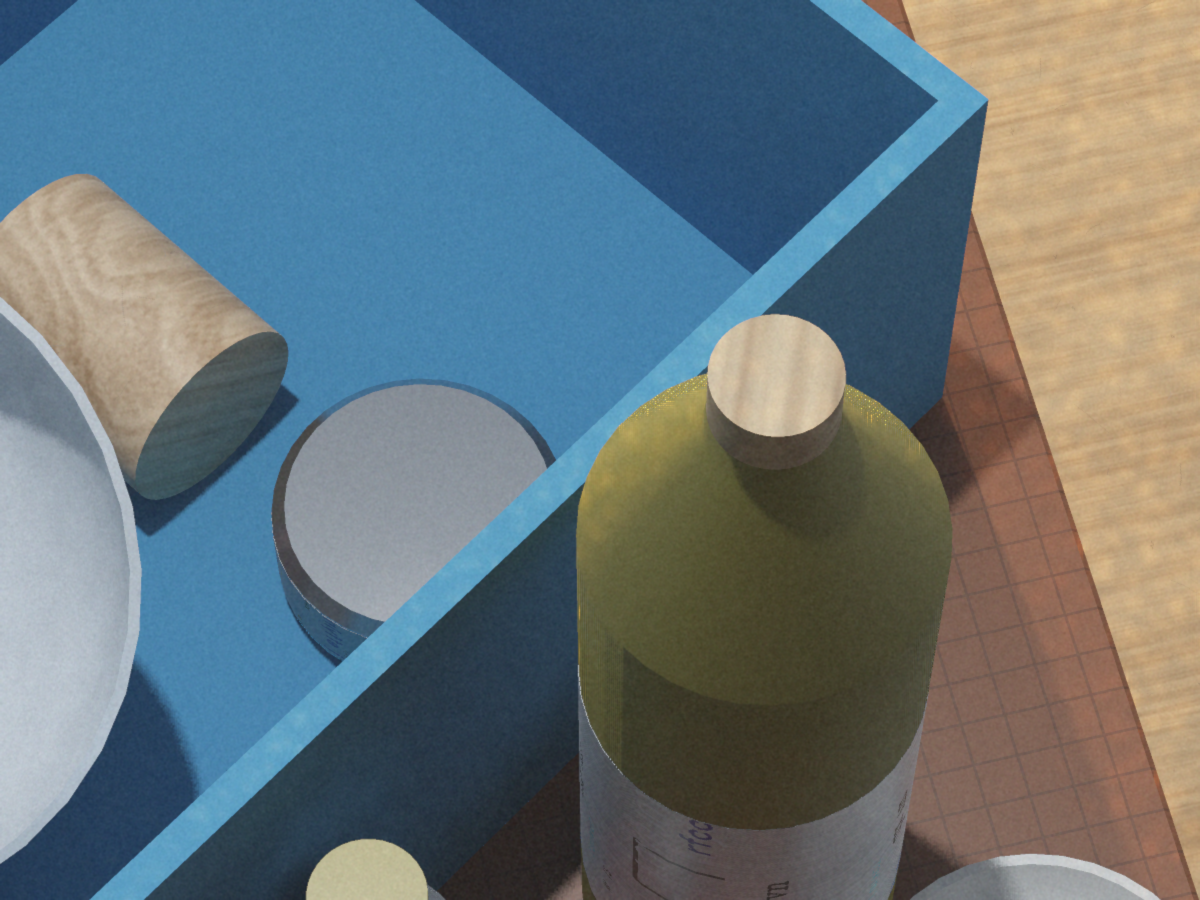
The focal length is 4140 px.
I'm wondering how far the can at [392, 498] is from the bottle at [755, 631].

0.271 m

Not the pixel distance, the real one: how far is the cylinder at [140, 332] from the spot at pixel [801, 211]?

0.194 m

distance the spot at pixel [376, 65] and the spot at pixel [913, 745]

0.358 m

Please determine how far apart the spot at pixel [593, 408] and the spot at pixel [813, 270] are.

0.179 m

Is the can at [392, 498] less than 3 m from the camera? Return a boolean.

true

Which is farther out, the cylinder at [140, 332] or the bottle at [755, 631]?

the cylinder

Tell me the distance from the viewpoint to the spot at pixel [529, 338].

1.253 m

